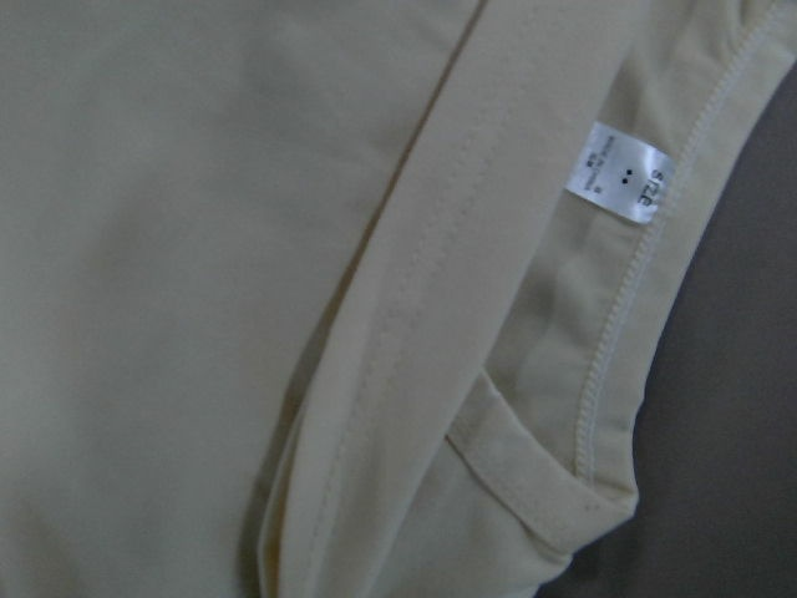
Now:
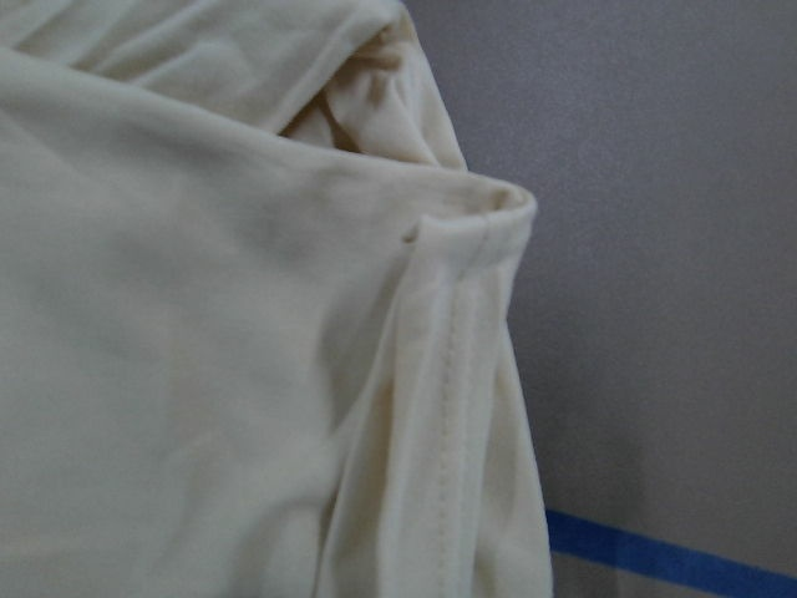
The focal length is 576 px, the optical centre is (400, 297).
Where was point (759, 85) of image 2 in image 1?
out of view
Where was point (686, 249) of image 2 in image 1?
out of view
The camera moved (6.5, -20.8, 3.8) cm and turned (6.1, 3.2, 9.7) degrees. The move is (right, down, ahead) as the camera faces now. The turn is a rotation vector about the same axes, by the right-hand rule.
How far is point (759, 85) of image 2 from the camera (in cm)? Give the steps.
In image 1: out of view, so can't triangulate
Depth by eye: about 17.8 cm
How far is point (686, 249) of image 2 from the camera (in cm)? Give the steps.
In image 1: out of view, so can't triangulate
Depth by eye: about 16.7 cm
